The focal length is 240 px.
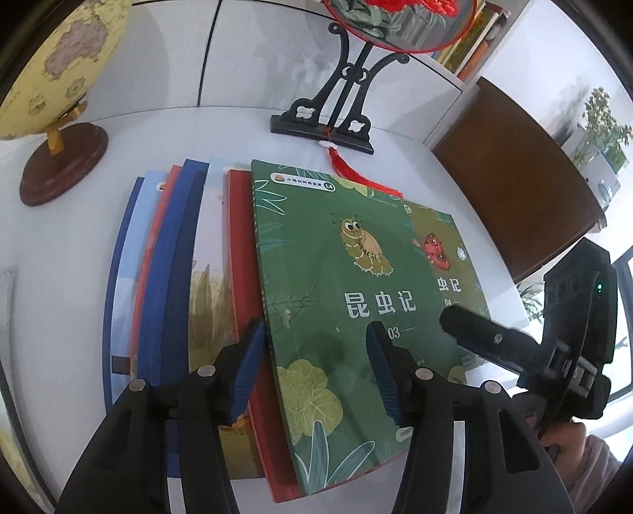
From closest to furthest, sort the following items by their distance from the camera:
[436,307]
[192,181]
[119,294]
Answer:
[119,294], [192,181], [436,307]

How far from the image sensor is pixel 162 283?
4.82 inches

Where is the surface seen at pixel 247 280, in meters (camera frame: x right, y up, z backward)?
(-0.038, -0.010, -0.134)

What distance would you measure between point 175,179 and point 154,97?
0.686 feet

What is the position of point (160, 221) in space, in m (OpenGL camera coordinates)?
(-0.107, 0.029, -0.143)

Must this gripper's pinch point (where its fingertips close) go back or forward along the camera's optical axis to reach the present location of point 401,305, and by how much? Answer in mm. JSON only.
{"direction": "forward", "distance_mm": 39}

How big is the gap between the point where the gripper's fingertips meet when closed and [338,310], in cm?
1.9

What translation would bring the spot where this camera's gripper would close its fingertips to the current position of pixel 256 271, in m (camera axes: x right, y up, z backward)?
(-0.033, 0.030, -0.007)

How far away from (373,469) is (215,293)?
0.446ft

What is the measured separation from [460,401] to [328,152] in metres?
0.31

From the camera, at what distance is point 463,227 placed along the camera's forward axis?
347 millimetres

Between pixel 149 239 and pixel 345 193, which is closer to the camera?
pixel 149 239

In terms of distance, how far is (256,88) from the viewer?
28.4 cm

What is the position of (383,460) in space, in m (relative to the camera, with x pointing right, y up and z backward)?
(0.040, -0.112, -0.100)

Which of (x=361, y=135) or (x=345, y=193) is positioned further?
(x=361, y=135)

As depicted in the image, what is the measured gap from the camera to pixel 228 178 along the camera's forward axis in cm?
16.9

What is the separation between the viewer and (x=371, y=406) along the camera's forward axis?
118 mm

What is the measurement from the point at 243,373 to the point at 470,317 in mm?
129

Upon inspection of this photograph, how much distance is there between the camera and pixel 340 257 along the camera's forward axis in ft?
0.54

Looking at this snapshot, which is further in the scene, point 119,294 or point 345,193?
point 345,193

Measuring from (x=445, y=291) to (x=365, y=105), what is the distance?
1.131 ft

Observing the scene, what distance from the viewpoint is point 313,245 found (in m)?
0.16

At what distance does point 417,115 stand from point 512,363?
492mm

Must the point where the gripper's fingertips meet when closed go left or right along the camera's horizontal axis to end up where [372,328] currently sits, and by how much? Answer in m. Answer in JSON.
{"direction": "right", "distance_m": 0.027}

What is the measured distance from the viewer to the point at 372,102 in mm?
363

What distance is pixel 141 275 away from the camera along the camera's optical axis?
0.12m

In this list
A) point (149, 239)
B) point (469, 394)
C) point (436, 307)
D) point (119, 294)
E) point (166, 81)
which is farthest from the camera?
point (166, 81)
